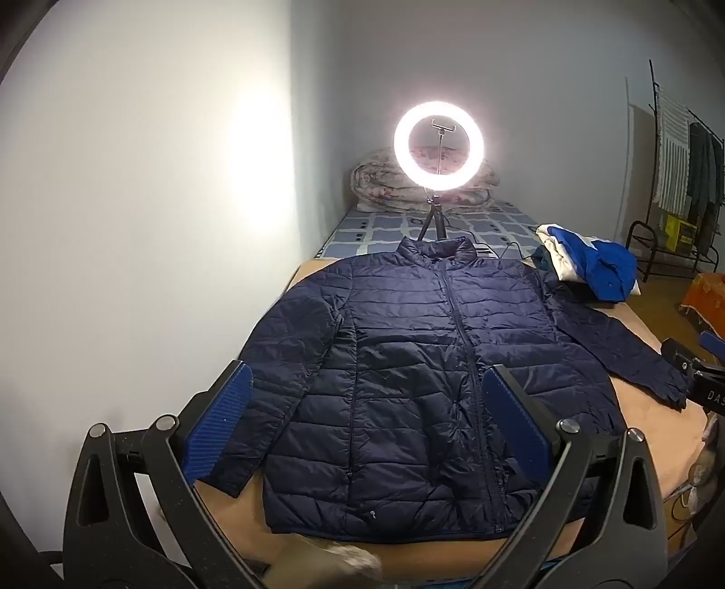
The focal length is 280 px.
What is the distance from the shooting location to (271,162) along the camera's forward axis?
22.39 inches

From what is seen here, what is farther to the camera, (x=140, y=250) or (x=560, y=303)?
(x=560, y=303)

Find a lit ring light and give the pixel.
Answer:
(439, 147)

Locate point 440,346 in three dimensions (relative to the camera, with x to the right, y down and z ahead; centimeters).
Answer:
(12.8, 10.0, 44.8)

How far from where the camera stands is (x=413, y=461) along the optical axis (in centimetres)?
28.8

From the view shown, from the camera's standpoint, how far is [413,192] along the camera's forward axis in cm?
125.6

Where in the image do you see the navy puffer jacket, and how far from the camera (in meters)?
[408,362], 0.418 meters

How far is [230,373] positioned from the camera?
92 millimetres

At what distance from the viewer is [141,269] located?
25.0 centimetres

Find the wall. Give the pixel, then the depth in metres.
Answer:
[149,181], 0.245 metres

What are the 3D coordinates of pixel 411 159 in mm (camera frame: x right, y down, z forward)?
(129, -347, 699)

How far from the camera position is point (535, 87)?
1.179 meters

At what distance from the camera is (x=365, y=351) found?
1.484 ft

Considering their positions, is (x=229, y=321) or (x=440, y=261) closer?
(x=229, y=321)

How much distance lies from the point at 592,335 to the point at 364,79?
1.685 m

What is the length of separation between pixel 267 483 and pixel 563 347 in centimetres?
51.5

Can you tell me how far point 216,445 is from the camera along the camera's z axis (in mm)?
73

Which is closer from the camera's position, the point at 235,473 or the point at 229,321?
the point at 235,473

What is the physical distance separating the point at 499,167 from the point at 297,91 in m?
1.364

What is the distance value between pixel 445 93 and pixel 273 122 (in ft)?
4.233
